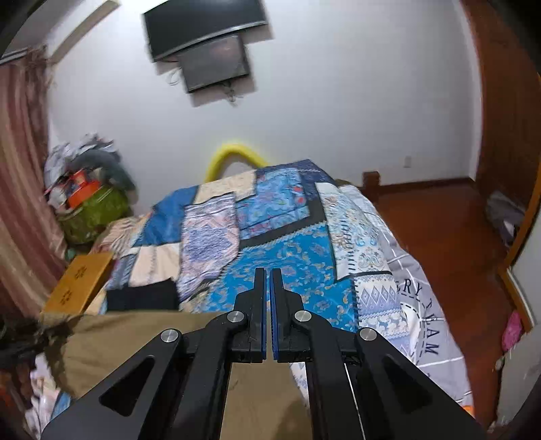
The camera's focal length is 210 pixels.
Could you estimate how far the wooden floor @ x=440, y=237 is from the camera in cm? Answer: 98.5 centimetres
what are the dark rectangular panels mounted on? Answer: the white wall
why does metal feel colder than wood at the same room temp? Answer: Metal conducts heat away from your skin faster than wood does.
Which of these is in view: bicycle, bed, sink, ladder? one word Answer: Bed
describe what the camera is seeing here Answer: A bedroom with a bed under a blue and white patchwork-style cover, a white wall with dark panels mounted high up, a curtain on the left and a black gripper in the foreground.
